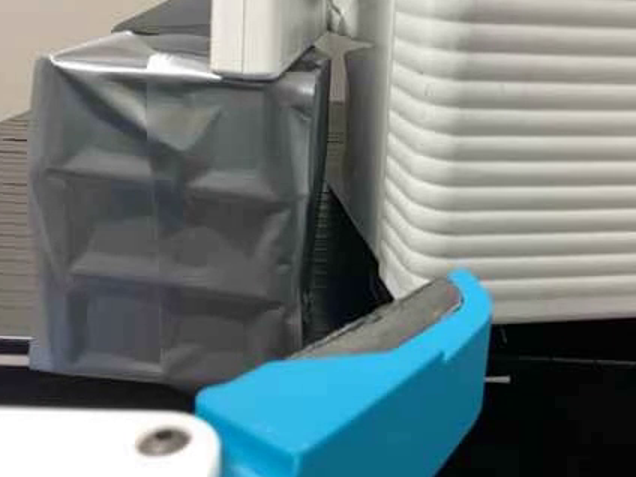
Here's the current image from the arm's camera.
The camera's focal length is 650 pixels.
1. Check if the spot at pixel [131, 347] is closer to camera than the spot at pixel [63, 20]. Reply YES or NO.
YES
2. Quick one: the spot at pixel [189, 83] nearer the lens than the spot at pixel [194, 9]? Reply YES or NO.
YES
3. Which is closer to the camera if you compare the spot at pixel [125, 258] and the spot at pixel [495, 146]?
the spot at pixel [495, 146]
4. Camera distance of the spot at pixel [213, 89]?
0.197m
5. Please give distance of the spot at pixel [495, 146] from the spot at pixel [189, 83].
0.092m
6. What's the distance between the spot at pixel [125, 258] and the spot at pixel [131, 347]?
0.034m
7. distance the spot at pixel [213, 89] and the spot at pixel [194, 9]
0.070m
